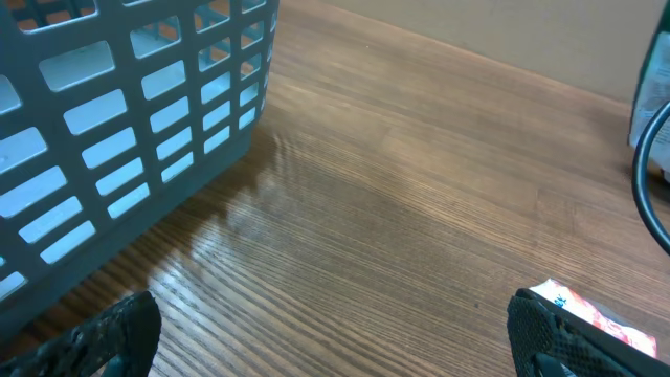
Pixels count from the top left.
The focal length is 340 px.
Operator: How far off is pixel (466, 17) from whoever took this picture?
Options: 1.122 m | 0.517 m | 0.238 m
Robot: 0.517 m
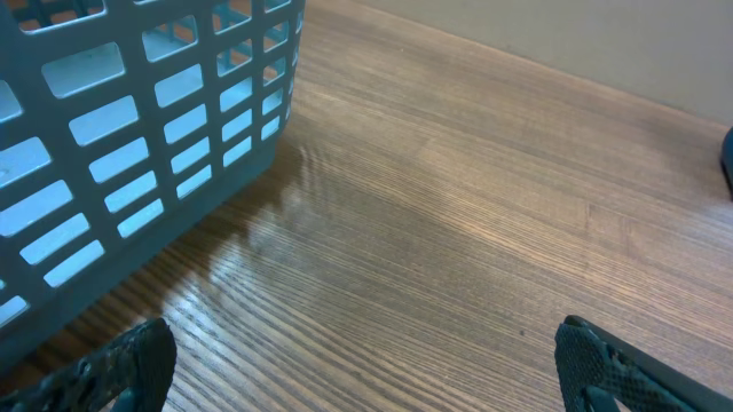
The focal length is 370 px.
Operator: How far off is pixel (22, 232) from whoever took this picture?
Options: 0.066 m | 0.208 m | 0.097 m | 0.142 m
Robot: 0.142 m
